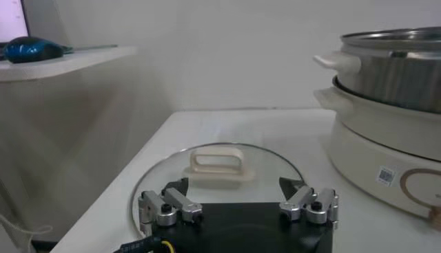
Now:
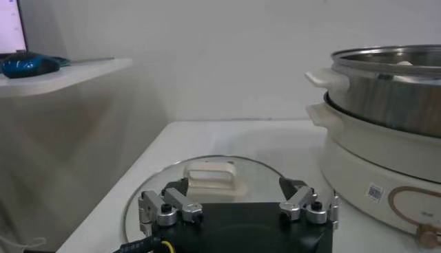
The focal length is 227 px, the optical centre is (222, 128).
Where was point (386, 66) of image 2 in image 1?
[401, 43]
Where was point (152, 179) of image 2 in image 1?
[158, 166]
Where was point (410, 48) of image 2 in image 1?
[422, 31]
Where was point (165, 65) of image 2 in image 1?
[169, 54]
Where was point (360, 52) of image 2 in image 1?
[371, 35]
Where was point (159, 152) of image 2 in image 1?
[164, 141]
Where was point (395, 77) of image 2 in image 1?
[409, 54]
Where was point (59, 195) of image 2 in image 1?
[64, 186]
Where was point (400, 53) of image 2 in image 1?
[411, 36]
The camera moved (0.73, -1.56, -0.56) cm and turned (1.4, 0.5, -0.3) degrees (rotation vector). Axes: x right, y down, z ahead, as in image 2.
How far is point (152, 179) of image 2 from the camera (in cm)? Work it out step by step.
Same point in image 1: (158, 166)
Lens distortion: small
Corrected for the turn = (158, 166) rotated by (-1.4, -0.5, 0.3) degrees = (155, 171)
Disparity in y = 171 − 179 = -8 px, too small to triangulate
Depth by eye ≈ 44.5 cm
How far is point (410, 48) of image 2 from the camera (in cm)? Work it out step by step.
Same point in image 1: (422, 31)
Lens distortion: small
Corrected for the turn = (422, 31) rotated by (-1.4, -0.5, 0.3) degrees = (417, 39)
Disparity in y = 39 − 48 = -9 px, too small to triangulate
Depth by eye ≈ 42.8 cm
